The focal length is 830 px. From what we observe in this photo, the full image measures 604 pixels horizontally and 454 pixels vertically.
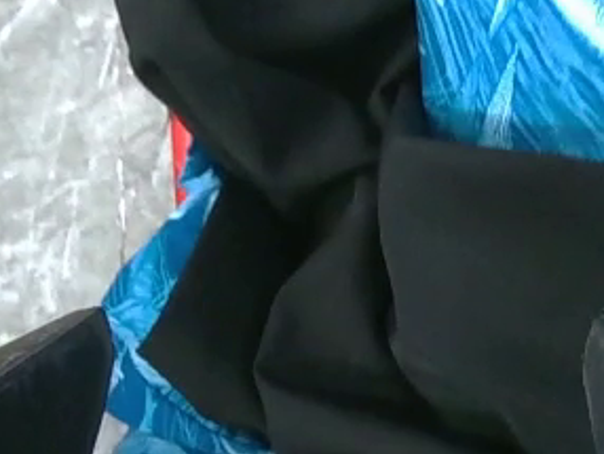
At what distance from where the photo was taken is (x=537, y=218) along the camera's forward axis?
0.661 feet

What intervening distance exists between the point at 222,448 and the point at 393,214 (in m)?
0.115

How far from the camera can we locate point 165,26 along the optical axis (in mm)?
262

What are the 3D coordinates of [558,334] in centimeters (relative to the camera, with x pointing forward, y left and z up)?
(20.0, -6.3, -2.6)

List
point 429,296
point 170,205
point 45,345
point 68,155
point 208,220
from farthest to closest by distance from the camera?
point 68,155 → point 170,205 → point 208,220 → point 429,296 → point 45,345

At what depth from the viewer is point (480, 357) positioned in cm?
21.0

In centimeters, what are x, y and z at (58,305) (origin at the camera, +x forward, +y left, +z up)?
(45.7, 13.0, -4.2)

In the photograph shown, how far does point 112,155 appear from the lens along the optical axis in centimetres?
43.4

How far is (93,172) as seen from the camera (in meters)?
0.442

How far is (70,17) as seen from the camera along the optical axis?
17.69 inches

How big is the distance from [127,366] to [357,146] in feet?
0.352

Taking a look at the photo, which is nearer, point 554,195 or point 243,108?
point 554,195

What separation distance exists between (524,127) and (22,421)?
0.149m

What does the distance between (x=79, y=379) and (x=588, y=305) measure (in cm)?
12.1

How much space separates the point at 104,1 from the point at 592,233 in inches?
12.50

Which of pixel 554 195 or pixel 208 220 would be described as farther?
pixel 208 220

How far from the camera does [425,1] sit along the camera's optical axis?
238 mm

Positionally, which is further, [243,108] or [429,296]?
[243,108]

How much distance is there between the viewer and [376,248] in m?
0.262

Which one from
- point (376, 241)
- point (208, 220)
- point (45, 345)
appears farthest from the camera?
point (208, 220)

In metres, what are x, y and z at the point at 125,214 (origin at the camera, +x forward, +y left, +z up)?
(0.430, 0.089, 0.006)

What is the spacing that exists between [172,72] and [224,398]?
0.106m

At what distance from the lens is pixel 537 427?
203mm
